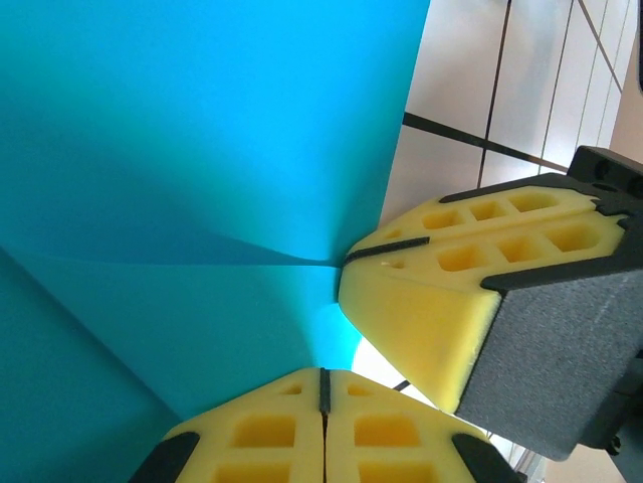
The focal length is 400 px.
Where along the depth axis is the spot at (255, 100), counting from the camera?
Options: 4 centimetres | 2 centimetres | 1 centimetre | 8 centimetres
8 centimetres
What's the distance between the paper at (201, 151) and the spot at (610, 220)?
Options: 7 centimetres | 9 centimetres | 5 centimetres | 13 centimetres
9 centimetres
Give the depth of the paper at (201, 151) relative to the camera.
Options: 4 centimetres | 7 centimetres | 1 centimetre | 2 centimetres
7 centimetres
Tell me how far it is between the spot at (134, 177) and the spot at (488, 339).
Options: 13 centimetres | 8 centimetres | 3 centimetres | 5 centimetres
8 centimetres
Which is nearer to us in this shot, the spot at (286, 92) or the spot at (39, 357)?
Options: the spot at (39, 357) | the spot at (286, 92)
the spot at (39, 357)
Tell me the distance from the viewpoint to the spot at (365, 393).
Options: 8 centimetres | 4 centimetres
8 centimetres
